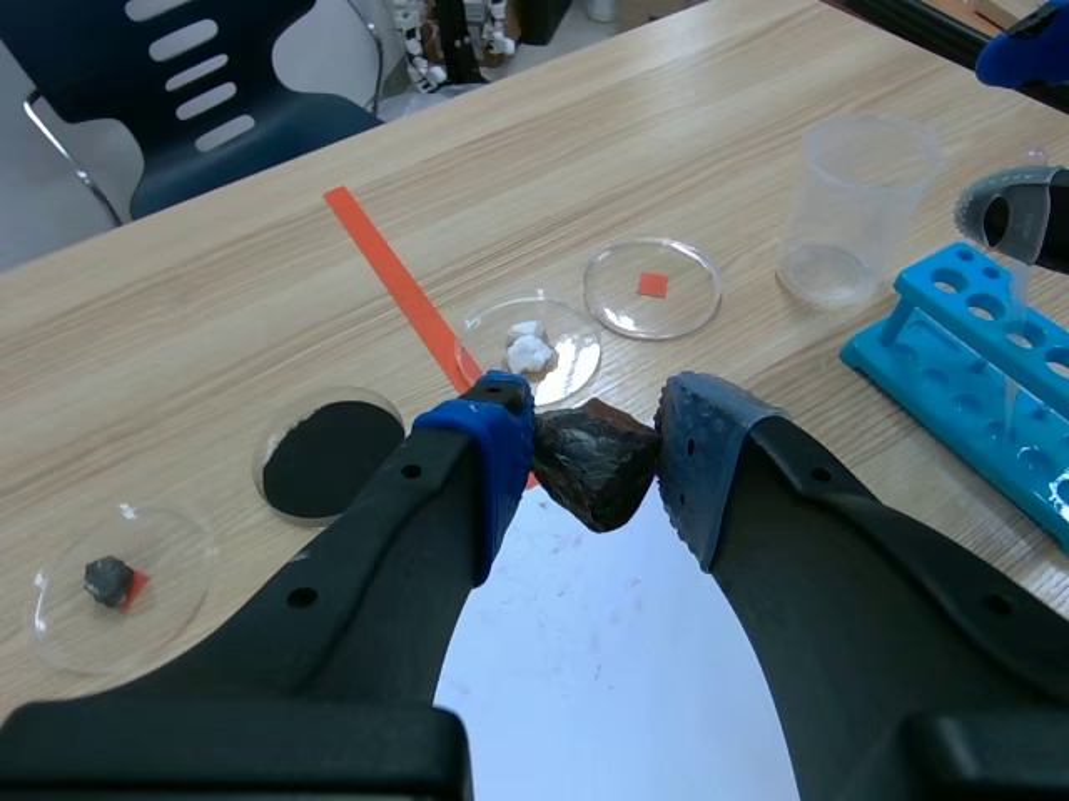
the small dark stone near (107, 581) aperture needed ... 2 cm
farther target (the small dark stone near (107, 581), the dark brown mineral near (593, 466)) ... the small dark stone
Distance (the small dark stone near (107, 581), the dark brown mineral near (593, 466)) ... 30 cm
